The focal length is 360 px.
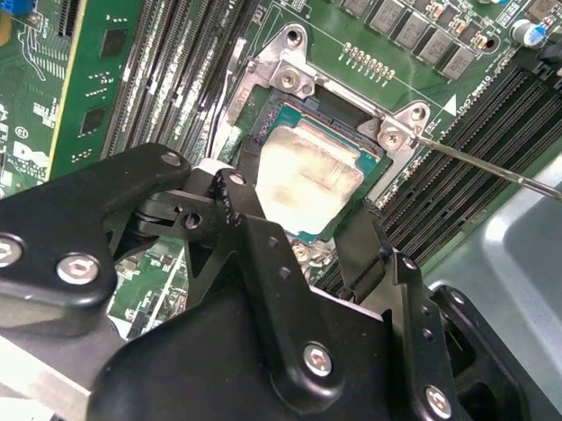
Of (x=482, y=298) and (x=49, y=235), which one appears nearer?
(x=49, y=235)

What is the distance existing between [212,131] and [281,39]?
1.75 inches

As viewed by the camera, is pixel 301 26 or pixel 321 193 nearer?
pixel 301 26

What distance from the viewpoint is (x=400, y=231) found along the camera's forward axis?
0.170m

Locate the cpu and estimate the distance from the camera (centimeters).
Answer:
(311,173), 14.7 centimeters

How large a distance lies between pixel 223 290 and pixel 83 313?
2.8 cm

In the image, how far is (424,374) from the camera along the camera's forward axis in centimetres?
7.2

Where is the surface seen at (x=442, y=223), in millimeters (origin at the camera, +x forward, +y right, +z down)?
(167, 76, 6)

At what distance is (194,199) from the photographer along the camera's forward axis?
0.334 ft

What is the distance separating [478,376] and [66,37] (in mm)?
162

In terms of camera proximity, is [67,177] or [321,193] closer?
[67,177]

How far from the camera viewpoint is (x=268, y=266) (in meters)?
0.077

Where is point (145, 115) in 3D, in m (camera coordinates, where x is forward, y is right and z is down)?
(0.140, -0.054, -0.038)

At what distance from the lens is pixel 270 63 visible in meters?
0.128

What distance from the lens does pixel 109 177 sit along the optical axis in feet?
0.277

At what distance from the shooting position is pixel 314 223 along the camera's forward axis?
16.1 cm

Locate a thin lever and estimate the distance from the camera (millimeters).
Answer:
(499, 169), 101 millimeters

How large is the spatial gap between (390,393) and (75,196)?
7.6 cm

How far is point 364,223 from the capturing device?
5.51 inches
